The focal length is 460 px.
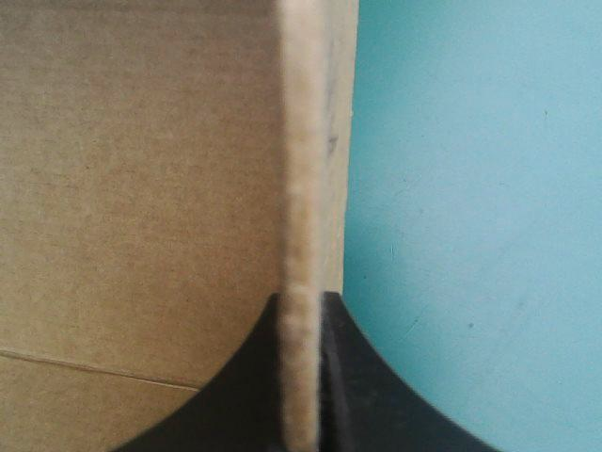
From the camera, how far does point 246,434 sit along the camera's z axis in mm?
62

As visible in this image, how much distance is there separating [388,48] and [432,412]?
1.238ft

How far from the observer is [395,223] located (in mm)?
366

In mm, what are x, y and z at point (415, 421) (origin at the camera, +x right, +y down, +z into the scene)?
(16, 31, 67)

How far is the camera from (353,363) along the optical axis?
0.09 metres

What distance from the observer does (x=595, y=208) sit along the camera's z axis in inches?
13.37

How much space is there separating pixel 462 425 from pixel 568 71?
27.8 centimetres

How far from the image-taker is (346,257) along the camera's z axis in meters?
0.37

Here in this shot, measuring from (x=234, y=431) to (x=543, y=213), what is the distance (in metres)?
0.34

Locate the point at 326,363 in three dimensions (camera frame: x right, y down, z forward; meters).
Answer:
(0.005, 0.030, 0.087)

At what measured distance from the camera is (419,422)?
67mm

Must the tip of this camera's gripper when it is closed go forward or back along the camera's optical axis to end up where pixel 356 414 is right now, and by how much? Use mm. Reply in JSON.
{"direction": "back", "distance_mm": 54}

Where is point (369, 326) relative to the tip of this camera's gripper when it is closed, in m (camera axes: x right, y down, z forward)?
(0.051, 0.060, 0.228)

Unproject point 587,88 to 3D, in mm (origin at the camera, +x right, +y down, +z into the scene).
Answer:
(222, -89, 362)

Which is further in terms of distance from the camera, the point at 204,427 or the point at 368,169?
the point at 368,169

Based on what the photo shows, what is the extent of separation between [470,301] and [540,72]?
190 millimetres

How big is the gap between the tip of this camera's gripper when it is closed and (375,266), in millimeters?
246

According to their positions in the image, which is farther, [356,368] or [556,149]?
[556,149]

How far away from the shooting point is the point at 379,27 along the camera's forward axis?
412 mm

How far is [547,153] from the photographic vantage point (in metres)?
0.36

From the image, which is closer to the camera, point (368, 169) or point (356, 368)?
point (356, 368)

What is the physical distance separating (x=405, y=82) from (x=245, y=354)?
1.140 feet

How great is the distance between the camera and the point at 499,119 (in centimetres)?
37.0

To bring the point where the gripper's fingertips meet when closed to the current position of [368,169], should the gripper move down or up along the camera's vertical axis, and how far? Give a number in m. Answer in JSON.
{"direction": "up", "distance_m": 0.061}
